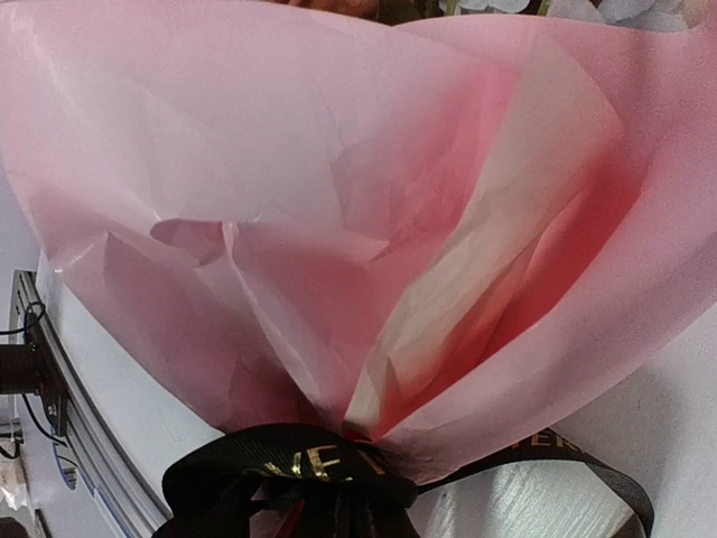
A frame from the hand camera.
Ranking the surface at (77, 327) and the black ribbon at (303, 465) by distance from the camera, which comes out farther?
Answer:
the surface at (77, 327)
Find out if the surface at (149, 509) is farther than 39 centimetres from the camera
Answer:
no
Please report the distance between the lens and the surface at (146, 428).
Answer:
about 25.1 centimetres
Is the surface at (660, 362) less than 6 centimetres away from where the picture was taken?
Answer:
no
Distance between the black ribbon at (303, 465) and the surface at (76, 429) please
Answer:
about 39.0 centimetres
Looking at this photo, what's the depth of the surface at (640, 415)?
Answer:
about 10.1 centimetres
